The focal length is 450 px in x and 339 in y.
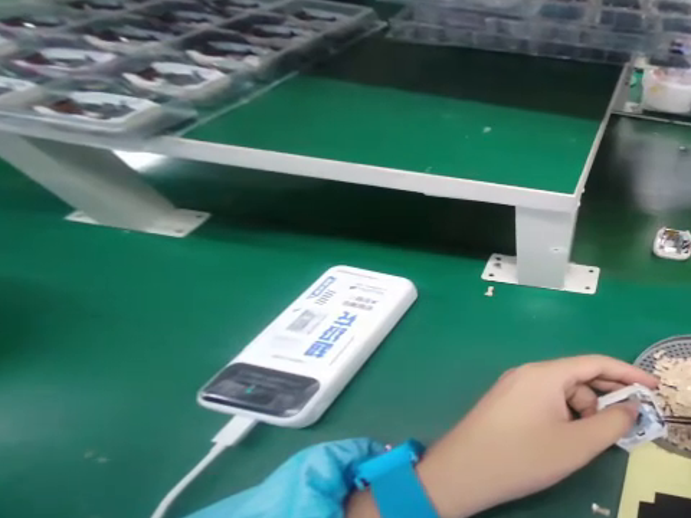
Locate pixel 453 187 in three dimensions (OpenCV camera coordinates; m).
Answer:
(0.058, -0.060, 0.291)

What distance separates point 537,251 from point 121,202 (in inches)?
14.19

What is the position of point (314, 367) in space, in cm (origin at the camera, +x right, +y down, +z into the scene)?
(-1.9, 9.3, 34.4)

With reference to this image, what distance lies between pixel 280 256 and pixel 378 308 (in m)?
0.168

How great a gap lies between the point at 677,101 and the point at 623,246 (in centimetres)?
35.6

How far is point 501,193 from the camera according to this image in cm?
28.1

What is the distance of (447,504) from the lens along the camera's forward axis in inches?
7.98

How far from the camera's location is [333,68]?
453 mm

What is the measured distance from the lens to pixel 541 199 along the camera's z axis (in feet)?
0.894

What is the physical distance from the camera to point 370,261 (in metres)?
0.471

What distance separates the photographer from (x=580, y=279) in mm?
363

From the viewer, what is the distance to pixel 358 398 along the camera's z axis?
1.146 ft

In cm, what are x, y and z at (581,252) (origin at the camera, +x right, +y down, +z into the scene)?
(20.0, -1.2, 39.7)

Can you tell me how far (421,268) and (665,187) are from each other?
42.1cm

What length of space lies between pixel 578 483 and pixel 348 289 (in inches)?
9.64

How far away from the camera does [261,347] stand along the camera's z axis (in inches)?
14.69

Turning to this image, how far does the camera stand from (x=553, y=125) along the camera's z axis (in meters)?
0.307
